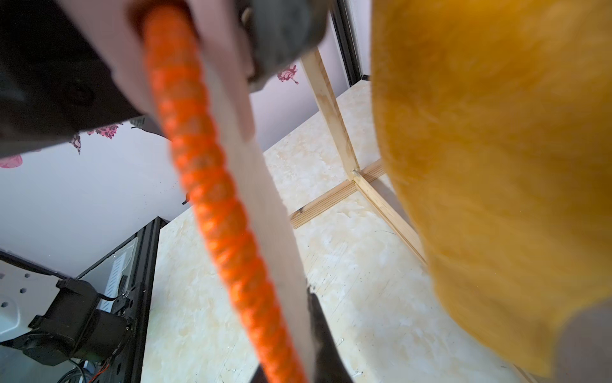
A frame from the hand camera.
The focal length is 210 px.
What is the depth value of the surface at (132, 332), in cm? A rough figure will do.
It's 38 centimetres away.
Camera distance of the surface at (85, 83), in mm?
About 69 millimetres.
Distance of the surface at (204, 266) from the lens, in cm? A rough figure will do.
That's 42 centimetres.
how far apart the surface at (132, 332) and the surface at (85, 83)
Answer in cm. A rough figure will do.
The distance is about 47 centimetres.
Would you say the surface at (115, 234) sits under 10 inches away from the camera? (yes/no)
no
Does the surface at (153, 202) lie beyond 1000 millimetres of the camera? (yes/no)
no
